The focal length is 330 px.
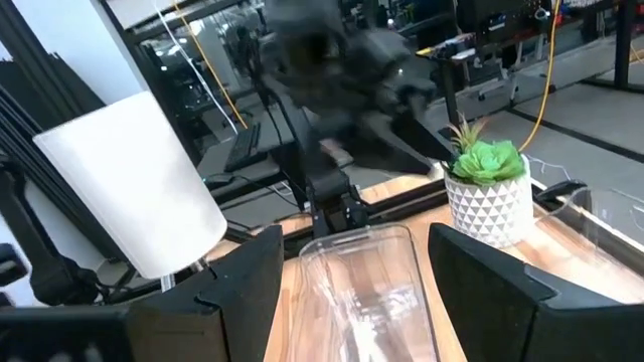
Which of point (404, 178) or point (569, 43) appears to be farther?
point (569, 43)

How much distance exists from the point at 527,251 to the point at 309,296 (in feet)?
1.27

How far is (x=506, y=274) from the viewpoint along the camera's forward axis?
7.0 centimetres

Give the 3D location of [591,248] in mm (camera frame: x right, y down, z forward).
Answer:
(406, 103, 498)

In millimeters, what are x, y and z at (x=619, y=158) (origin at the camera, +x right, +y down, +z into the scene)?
(1841, -150, 2041)

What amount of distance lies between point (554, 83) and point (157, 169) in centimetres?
405.4

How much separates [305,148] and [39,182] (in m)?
2.75

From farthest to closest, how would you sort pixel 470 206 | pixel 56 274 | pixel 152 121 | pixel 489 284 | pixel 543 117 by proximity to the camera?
1. pixel 543 117
2. pixel 56 274
3. pixel 470 206
4. pixel 152 121
5. pixel 489 284

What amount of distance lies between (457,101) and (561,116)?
1.04 meters

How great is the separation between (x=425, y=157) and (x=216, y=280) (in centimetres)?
27.3

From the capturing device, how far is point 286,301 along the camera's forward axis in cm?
62.5

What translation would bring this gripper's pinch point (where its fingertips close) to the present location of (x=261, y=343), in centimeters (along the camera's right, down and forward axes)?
(-2.7, 2.2, -2.8)

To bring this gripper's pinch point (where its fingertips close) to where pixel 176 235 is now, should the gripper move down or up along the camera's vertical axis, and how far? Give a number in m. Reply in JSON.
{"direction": "down", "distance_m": 0.062}

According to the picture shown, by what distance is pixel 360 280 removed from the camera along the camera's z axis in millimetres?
608

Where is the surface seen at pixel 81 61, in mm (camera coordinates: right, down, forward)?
(-2230, -1089, 2924)

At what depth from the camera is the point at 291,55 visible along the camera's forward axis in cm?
33.9

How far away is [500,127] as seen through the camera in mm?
2970

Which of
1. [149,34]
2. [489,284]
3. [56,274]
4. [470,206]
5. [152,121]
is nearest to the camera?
[489,284]

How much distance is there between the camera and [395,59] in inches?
12.45

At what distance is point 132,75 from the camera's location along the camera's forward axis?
10.284 ft

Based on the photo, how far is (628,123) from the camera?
2360 mm

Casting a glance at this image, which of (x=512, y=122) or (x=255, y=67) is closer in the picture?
(x=255, y=67)

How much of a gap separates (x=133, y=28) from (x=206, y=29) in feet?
2.48

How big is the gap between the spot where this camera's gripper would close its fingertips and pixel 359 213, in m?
0.62

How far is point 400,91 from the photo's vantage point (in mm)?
333

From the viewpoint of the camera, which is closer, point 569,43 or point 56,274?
point 56,274

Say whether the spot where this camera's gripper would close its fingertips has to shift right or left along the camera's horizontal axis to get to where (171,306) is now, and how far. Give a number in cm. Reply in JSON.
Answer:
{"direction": "left", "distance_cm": 3.8}
